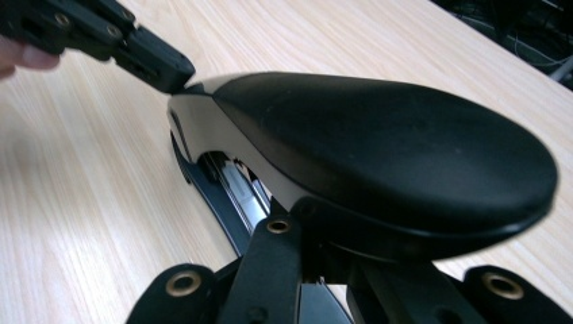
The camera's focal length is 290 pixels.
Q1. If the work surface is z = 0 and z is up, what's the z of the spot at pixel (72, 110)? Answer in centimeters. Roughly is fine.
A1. 0

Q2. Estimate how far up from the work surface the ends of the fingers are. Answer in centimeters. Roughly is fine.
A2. 12

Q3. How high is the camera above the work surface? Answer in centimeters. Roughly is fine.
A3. 22

